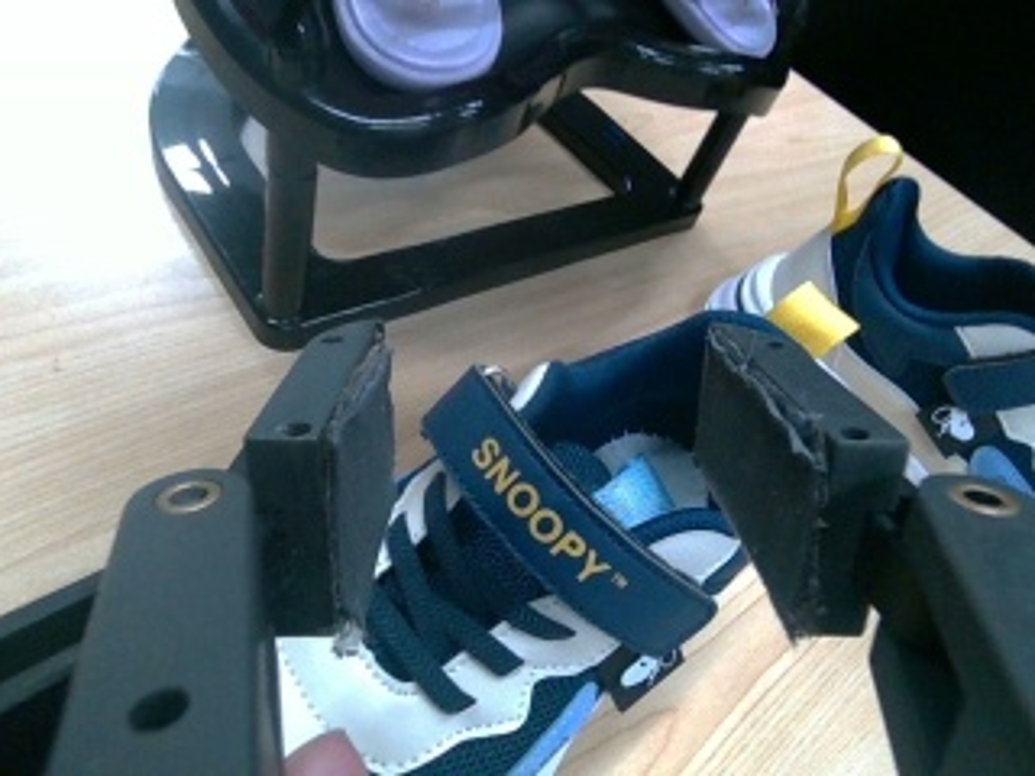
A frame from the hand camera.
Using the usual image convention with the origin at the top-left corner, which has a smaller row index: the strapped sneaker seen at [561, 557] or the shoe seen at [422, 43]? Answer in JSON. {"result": "the shoe"}
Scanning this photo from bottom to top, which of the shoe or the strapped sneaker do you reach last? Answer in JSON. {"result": "the shoe"}
